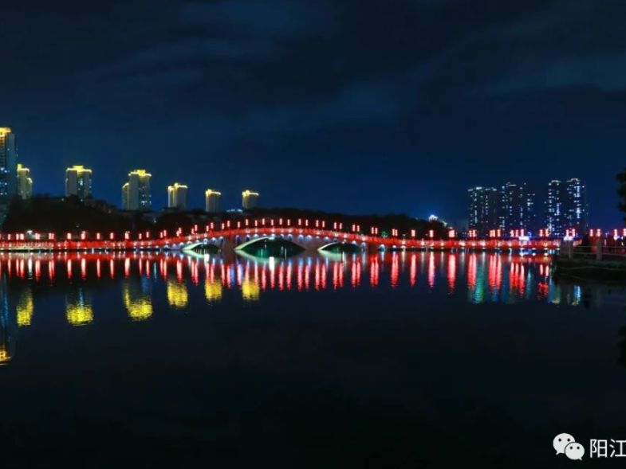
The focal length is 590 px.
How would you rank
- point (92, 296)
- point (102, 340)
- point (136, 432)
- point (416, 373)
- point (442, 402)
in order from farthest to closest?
point (92, 296), point (102, 340), point (416, 373), point (442, 402), point (136, 432)

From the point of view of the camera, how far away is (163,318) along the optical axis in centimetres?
1556

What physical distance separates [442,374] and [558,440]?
291 centimetres

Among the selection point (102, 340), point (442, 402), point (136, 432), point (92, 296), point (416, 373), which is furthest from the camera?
point (92, 296)

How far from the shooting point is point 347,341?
12.4 m

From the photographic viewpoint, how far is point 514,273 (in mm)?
34856

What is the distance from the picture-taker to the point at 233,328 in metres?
13.9

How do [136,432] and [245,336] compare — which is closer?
[136,432]

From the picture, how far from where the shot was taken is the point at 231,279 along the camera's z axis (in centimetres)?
2959

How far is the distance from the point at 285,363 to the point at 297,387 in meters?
1.52

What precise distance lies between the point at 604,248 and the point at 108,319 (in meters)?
23.8

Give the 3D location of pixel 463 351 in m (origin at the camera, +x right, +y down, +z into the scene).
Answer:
(2.85, 2.22, 11.26)

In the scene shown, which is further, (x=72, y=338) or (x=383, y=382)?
(x=72, y=338)

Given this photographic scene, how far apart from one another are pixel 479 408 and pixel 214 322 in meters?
8.39

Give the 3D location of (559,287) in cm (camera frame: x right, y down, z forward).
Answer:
(999, 214, 2425)

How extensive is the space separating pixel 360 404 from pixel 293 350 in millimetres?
3564

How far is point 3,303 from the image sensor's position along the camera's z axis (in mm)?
18883

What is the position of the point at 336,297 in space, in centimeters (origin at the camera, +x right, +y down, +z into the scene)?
(84, 224, 2095)

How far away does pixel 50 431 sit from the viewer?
22.4 feet

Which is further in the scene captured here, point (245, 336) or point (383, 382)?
point (245, 336)

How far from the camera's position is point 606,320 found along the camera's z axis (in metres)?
14.8

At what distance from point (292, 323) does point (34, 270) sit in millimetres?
29563

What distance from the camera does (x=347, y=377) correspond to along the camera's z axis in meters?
9.27
